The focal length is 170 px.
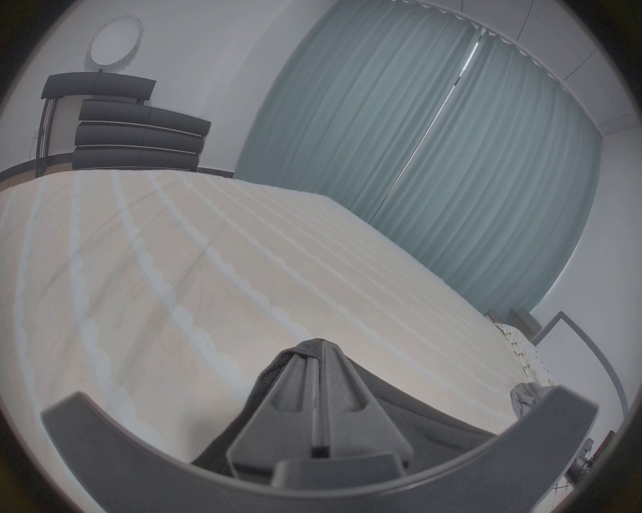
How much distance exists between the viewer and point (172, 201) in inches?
9.16

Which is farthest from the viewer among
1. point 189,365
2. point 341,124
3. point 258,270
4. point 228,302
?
point 341,124

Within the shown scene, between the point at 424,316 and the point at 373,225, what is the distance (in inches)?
42.01

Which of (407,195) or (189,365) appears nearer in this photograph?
(189,365)

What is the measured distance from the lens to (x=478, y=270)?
1071 mm

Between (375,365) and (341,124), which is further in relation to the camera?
(341,124)

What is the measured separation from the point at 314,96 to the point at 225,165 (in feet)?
4.119

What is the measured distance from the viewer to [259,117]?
153.6 centimetres

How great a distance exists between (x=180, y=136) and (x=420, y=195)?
2.045 m

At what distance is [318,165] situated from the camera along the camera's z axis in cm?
141.0

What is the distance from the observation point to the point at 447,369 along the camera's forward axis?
0.758 ft

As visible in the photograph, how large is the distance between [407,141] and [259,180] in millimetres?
1462

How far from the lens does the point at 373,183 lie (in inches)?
49.75

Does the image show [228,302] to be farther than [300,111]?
No

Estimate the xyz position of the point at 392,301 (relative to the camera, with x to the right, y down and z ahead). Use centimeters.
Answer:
(15.3, 9.4, 34.4)

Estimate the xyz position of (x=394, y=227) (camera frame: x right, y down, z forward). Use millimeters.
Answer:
(576, -229, 1275)

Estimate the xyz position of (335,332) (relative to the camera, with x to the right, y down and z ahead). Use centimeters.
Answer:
(1.8, 9.1, 19.7)

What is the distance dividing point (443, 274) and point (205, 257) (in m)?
1.518

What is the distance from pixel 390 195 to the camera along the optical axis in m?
1.236

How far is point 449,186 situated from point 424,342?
1.274 metres

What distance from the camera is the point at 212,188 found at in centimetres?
35.6

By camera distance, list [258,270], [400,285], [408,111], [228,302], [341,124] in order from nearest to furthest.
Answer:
[228,302], [258,270], [400,285], [408,111], [341,124]

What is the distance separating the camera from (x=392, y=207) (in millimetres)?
1250
